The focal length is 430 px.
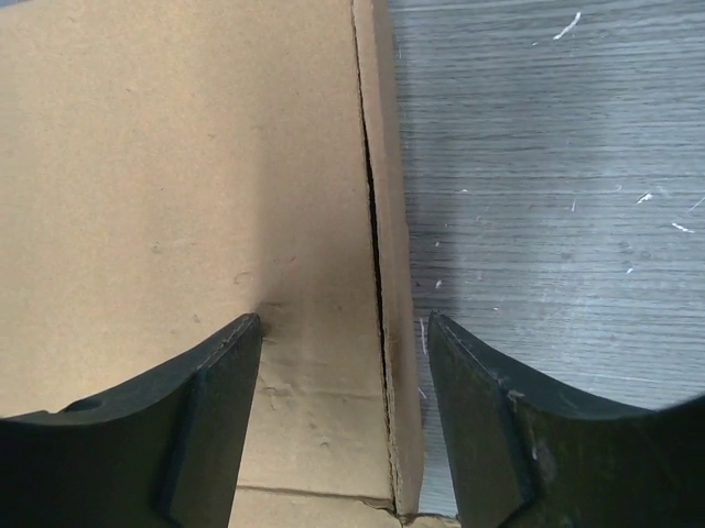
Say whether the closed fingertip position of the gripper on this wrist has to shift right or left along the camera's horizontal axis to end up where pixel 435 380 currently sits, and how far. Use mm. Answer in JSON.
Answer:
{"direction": "right", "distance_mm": 31}

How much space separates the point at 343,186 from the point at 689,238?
5.40 inches

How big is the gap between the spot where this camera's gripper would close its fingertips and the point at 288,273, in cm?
2.7

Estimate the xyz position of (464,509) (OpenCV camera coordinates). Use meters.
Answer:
(0.029, 0.060, 0.106)

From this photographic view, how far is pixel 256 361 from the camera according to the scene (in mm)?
143

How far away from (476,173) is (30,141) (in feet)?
0.609

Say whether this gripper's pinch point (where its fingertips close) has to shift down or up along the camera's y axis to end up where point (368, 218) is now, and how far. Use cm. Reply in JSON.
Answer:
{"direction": "up", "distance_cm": 3.5}

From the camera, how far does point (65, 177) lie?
175 millimetres

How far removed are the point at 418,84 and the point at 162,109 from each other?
0.334 ft

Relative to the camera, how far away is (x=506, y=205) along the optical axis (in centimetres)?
17.9

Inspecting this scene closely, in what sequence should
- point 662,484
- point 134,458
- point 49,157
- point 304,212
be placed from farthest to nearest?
point 49,157, point 304,212, point 134,458, point 662,484

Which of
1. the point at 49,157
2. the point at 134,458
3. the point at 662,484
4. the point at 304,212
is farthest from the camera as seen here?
the point at 49,157

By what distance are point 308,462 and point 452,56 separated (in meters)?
0.171

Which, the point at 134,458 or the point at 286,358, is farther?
the point at 286,358

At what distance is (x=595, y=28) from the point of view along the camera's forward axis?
0.162 metres

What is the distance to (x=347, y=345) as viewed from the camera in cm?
15.7

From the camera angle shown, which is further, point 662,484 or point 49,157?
point 49,157

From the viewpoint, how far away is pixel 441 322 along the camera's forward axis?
0.431ft

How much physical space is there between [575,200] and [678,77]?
55mm

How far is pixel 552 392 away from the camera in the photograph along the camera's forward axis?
79 mm

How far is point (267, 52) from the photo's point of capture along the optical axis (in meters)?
0.150

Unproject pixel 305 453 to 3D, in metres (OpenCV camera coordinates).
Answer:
(-0.016, 0.071, 0.165)

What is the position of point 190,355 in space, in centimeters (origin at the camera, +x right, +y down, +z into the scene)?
(-3.8, 2.1, 10.5)

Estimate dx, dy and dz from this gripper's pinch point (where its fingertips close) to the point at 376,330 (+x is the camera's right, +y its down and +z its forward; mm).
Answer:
(13, 4, 5)

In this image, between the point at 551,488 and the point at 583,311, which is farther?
the point at 583,311

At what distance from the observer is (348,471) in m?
0.162
